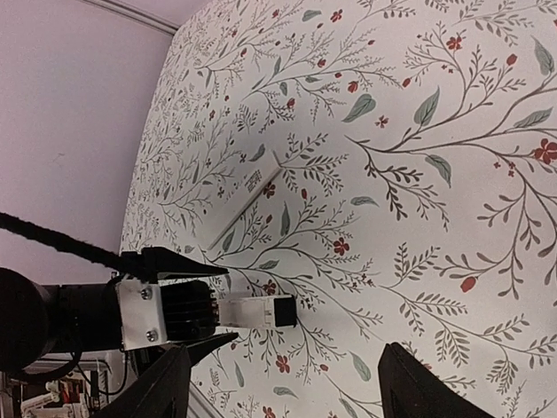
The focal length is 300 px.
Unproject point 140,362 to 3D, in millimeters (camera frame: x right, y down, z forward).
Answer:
(-108, 120, 199)

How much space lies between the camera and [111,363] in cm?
69.1

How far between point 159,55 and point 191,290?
0.836m

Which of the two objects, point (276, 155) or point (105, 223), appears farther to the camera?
point (105, 223)

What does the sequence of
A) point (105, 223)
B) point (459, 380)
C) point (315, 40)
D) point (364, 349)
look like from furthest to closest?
1. point (105, 223)
2. point (315, 40)
3. point (364, 349)
4. point (459, 380)

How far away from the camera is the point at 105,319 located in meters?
0.191

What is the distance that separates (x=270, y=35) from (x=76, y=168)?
609 millimetres

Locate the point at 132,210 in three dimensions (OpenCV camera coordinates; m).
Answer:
(-0.347, 0.005, 0.665)

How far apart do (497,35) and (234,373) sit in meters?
0.395

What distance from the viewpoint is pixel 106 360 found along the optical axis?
2.410 feet

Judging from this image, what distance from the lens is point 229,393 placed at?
30.2 cm

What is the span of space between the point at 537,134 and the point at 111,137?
84.8 centimetres

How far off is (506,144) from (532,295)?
0.091m

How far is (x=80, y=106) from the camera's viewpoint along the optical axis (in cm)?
64.4

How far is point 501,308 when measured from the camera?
0.447ft

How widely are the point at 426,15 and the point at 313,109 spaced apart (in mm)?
137

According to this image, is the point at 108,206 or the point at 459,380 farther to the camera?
the point at 108,206

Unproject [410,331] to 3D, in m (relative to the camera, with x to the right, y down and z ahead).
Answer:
(0.087, 0.081, 0.177)

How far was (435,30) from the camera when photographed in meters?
0.188

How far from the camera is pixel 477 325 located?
145mm

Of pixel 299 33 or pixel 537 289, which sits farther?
pixel 299 33

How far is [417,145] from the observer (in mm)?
195

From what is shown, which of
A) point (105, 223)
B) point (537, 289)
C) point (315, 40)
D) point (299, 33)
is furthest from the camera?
point (105, 223)
